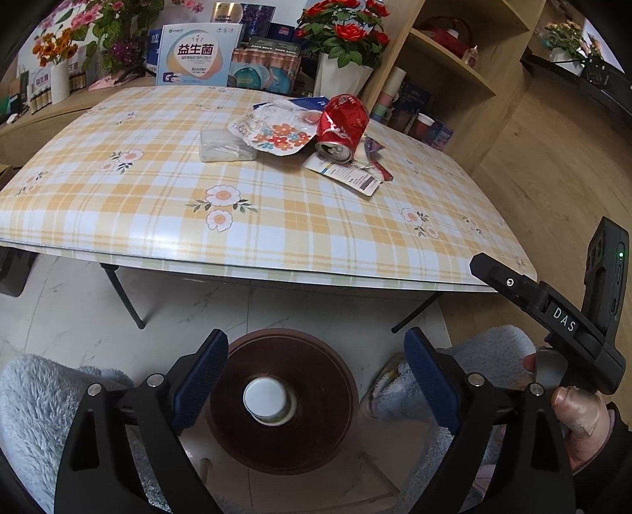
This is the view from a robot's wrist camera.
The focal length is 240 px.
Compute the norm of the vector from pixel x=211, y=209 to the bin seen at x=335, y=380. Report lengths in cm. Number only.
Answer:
36.3
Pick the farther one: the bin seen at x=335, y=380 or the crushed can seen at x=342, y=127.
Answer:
bin
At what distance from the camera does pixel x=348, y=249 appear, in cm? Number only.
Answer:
25.8
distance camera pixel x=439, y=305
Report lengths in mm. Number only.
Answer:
942
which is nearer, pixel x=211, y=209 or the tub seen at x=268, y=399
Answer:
pixel x=211, y=209
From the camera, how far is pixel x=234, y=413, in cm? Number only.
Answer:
39.3
